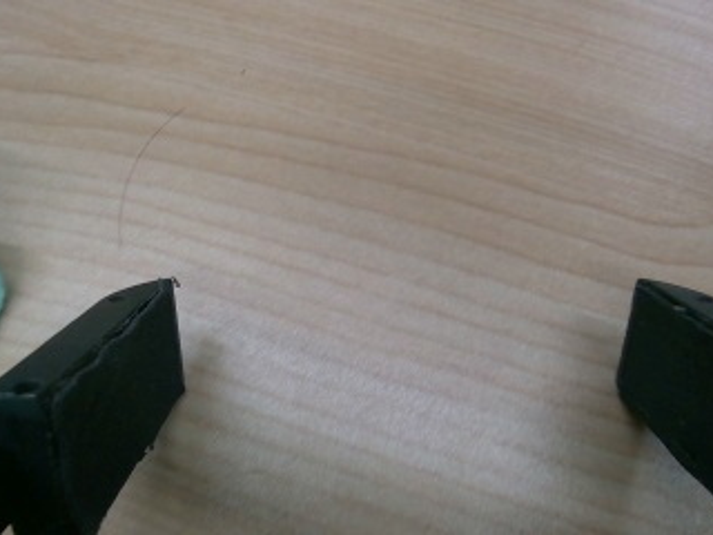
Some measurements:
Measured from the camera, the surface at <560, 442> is 9.1 cm away.
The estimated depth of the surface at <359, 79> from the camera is 13.1 cm.
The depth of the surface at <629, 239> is 11.0 cm.
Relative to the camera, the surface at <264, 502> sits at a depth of 8.7 cm.
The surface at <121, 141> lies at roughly 12.3 cm from the camera.
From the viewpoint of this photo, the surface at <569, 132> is 12.3 cm away.
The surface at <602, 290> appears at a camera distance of 10.4 cm.
